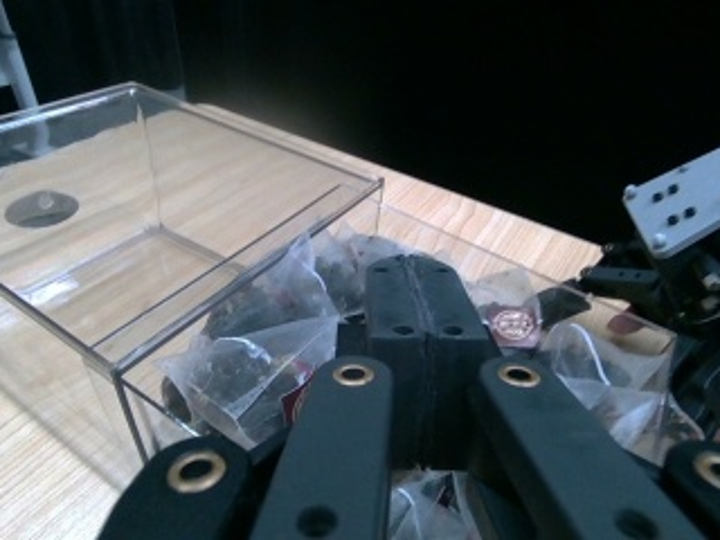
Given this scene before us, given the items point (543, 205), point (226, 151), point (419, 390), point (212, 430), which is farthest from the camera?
point (543, 205)

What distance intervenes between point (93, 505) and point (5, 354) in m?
0.077

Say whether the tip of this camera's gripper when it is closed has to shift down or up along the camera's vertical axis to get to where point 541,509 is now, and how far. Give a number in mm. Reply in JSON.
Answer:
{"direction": "down", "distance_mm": 19}

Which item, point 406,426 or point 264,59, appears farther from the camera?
point 264,59

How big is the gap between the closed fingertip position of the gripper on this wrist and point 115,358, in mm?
90

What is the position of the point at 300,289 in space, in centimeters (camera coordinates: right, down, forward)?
(-2.3, 0.7, 18.8)

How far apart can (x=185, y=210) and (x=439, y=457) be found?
1.006 feet

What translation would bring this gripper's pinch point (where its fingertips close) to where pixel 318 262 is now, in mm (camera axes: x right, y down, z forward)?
(-26, -11, 82)

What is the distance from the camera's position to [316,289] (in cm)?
18.9

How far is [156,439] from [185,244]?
22.8cm

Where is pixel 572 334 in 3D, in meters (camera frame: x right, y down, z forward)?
(0.087, 0.026, 0.201)

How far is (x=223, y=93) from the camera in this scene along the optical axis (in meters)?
1.309

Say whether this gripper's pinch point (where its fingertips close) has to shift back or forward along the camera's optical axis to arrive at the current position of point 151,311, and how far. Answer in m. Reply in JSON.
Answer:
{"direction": "forward", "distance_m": 0.051}

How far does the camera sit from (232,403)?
146 mm

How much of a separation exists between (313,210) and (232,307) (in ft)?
0.224

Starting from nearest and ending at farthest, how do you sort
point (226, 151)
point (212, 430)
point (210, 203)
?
1. point (212, 430)
2. point (226, 151)
3. point (210, 203)

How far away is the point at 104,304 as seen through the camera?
0.307 m

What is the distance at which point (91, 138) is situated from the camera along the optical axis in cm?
29.7

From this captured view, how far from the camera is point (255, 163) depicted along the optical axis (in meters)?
0.286

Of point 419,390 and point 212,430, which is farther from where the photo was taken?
point 212,430

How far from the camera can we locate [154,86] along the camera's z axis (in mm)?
2156

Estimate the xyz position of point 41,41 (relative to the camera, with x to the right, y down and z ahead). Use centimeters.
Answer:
(-112.1, -80.4, 170.0)

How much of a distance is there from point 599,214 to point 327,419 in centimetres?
80.4

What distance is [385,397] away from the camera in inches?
2.66

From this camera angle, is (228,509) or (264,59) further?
(264,59)

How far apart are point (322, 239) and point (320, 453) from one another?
0.504 ft

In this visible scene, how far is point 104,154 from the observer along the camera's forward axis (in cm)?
31.0
